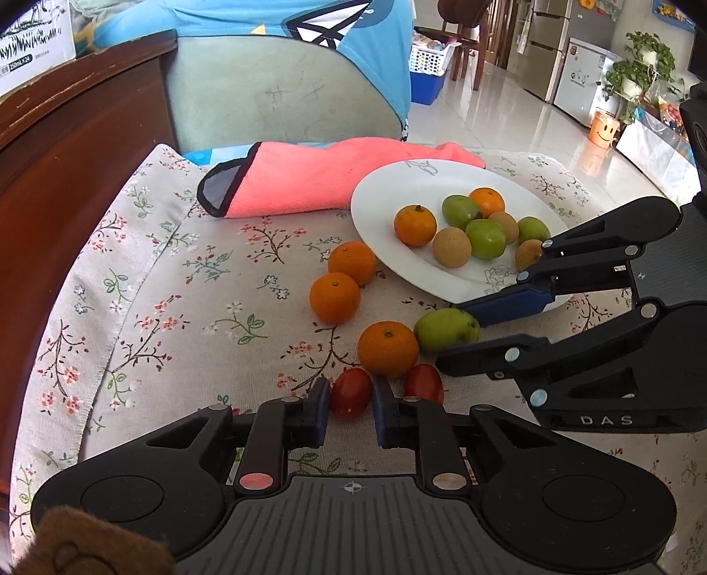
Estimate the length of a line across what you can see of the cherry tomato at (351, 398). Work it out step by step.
Physical size ≈ 2.5 cm
Edges: (351, 368), (351, 419)
Apparent size = 419 − 368 = 51 px
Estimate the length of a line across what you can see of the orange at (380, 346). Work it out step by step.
Physical size ≈ 3.2 cm
Edges: (357, 342), (418, 354)
Apparent size = √((418 − 357)² + (354 − 342)²) = 62 px
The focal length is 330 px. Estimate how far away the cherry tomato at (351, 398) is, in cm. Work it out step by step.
Distance = focal length × physical size / apparent size = 330 × 2.5 / 51 = 16.2 cm
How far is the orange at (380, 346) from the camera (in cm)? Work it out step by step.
Distance = focal length × physical size / apparent size = 330 × 3.2 / 62 = 17.0 cm
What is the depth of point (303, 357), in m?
0.185
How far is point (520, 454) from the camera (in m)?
0.065
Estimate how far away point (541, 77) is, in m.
2.190
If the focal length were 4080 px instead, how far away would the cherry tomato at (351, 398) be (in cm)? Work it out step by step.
Distance = focal length × physical size / apparent size = 4080 × 2.5 / 51 = 200.0 cm
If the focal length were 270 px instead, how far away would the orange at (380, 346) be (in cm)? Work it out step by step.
Distance = focal length × physical size / apparent size = 270 × 3.2 / 62 = 13.9 cm
